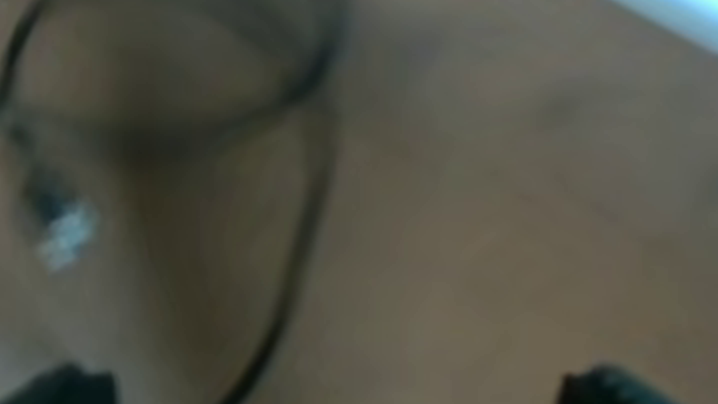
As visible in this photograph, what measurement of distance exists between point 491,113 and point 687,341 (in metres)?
0.17

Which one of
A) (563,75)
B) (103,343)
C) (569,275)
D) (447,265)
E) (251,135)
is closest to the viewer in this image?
(103,343)

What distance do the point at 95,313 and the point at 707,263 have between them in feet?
1.07

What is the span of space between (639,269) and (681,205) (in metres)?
0.05

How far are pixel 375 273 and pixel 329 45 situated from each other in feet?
0.36

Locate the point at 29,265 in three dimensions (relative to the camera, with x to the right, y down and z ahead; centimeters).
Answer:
(-12.7, 2.4, 24.6)

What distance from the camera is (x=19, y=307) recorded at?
0.794 ft

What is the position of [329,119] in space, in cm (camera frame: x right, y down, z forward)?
(-1.4, -3.9, 30.3)

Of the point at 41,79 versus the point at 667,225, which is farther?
the point at 667,225

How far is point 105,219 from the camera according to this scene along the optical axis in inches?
10.20

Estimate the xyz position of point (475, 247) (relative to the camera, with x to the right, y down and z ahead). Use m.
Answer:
(0.056, 0.022, 0.320)

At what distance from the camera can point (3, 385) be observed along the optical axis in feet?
0.78

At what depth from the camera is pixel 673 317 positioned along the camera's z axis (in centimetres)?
35.8

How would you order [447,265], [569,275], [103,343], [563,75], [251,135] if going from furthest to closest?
[563,75] > [569,275] > [447,265] > [251,135] > [103,343]

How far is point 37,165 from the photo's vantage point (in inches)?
9.95

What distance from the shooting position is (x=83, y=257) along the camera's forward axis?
25.3cm

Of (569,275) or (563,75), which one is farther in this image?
(563,75)

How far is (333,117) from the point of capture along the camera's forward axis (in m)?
0.30

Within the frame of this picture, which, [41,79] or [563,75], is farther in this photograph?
[563,75]

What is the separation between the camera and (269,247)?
282 mm

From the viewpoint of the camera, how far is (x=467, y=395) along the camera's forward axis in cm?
30.5

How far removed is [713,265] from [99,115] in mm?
337
